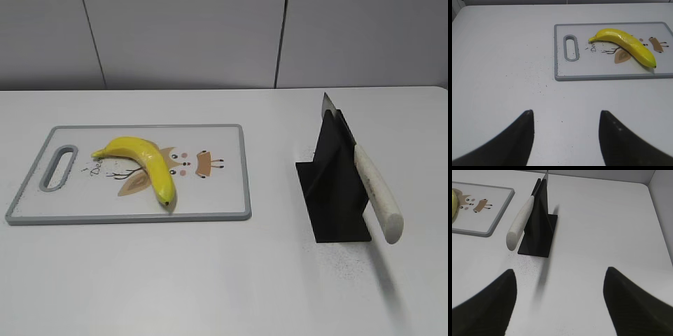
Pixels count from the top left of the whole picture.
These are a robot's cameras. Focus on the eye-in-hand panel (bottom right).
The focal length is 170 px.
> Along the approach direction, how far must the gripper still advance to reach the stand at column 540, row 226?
0.302 m
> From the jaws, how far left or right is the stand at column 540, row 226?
Left 0.047 m
